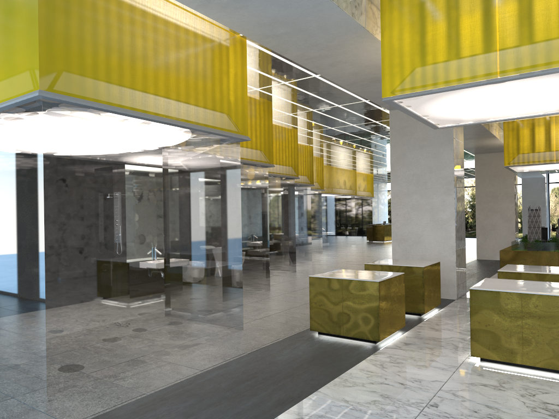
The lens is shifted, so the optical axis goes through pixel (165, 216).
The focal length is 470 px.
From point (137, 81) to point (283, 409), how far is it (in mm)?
5021

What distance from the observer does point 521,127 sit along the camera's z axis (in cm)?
1787

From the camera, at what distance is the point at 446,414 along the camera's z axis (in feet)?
17.5

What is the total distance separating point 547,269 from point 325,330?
196 inches

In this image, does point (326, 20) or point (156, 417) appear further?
point (326, 20)

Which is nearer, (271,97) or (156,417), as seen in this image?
(156,417)

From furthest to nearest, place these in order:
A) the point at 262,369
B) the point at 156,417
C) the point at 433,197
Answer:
the point at 433,197 → the point at 262,369 → the point at 156,417

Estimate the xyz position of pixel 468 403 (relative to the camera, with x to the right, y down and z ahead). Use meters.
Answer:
(3.63, 2.26, 5.62)

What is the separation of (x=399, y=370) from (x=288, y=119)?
472 inches

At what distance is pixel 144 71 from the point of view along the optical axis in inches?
288

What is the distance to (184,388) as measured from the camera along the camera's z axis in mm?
6254

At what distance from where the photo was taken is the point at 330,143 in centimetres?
2310

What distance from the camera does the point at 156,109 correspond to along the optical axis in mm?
7487

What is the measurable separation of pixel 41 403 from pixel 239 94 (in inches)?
262

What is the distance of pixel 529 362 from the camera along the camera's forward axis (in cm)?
670

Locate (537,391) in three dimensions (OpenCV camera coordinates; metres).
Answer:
(4.77, 2.25, 5.99)

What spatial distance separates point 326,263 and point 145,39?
59.8 ft

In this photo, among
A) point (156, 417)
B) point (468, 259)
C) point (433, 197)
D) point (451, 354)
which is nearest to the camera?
point (156, 417)

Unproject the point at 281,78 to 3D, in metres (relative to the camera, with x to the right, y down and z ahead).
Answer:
(3.02, -3.60, 12.16)

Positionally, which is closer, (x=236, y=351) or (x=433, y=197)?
(x=236, y=351)

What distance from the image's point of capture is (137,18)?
23.6 ft

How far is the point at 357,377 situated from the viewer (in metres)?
6.58

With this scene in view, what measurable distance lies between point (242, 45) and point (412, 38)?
326cm
